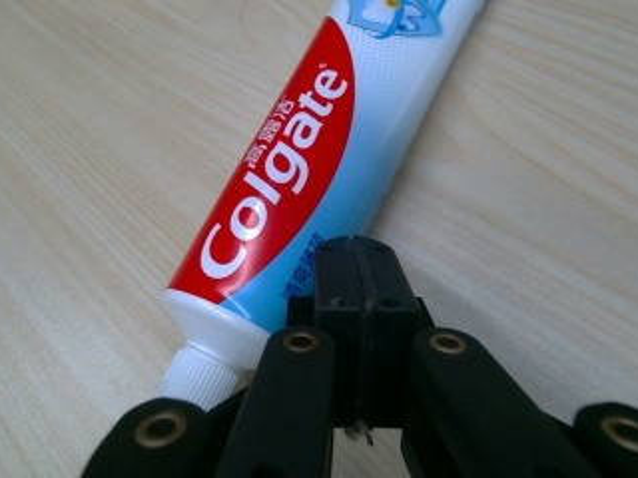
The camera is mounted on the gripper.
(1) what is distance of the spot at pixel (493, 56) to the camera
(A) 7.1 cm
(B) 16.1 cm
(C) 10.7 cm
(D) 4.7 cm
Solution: B
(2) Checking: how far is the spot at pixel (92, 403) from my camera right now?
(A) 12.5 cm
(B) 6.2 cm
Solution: A
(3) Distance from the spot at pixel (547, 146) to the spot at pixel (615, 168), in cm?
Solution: 2.1 cm
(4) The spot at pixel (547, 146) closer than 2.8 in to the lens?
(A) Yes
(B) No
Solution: B
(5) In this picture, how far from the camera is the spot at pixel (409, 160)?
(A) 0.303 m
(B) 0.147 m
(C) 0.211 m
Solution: B
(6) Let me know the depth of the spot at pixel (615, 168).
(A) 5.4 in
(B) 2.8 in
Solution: A
